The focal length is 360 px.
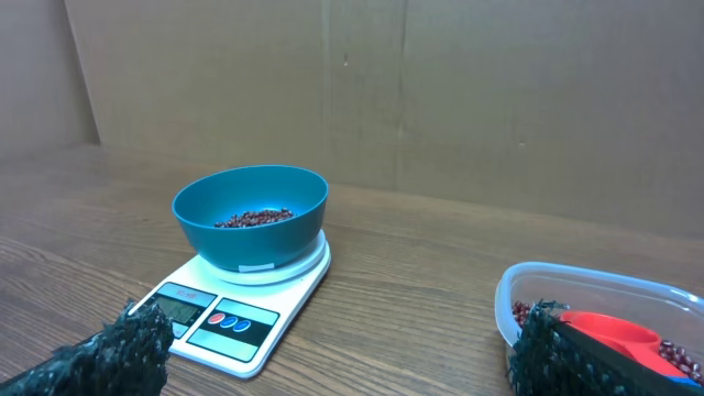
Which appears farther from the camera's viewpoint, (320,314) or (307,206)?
(307,206)

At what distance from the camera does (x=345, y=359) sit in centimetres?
31.8

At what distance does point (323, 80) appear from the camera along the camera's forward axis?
633 mm

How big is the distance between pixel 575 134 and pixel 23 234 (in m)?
0.818

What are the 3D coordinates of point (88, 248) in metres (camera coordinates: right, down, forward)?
(-0.357, 0.071, 0.486)

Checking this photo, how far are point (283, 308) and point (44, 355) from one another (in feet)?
0.711

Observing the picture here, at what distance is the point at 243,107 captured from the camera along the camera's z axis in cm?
72.2

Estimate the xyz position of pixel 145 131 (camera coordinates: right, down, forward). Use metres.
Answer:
(-0.493, -0.158, 0.862)

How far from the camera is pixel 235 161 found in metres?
0.784

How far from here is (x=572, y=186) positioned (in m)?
0.542

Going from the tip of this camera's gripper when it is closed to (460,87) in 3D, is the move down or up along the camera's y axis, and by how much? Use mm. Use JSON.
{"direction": "up", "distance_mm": 203}

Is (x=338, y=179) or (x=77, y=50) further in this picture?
(x=77, y=50)

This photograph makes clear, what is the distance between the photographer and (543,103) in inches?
20.28

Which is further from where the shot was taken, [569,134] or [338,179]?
[338,179]

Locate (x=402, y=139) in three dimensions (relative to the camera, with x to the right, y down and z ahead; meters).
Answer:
(0.092, -0.099, 0.618)

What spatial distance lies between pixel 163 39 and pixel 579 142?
79.3cm

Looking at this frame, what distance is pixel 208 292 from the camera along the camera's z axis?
366 mm

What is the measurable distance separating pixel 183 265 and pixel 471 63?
1.614ft

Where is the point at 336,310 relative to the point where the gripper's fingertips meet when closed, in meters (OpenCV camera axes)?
(-0.013, 0.085, 0.279)

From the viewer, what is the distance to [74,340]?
337mm

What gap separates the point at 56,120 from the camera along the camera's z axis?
34.79 inches

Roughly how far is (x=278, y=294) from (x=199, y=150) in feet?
1.854

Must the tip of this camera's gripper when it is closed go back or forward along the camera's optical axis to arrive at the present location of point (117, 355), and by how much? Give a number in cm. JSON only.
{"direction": "back", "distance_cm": 2.2}

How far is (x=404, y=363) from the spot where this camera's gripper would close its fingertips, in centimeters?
25.0

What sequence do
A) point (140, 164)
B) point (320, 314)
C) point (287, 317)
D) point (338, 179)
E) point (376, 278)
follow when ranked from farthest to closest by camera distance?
point (140, 164) → point (338, 179) → point (376, 278) → point (320, 314) → point (287, 317)

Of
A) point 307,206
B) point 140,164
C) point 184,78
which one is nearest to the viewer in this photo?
point 307,206

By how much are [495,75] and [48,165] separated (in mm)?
946
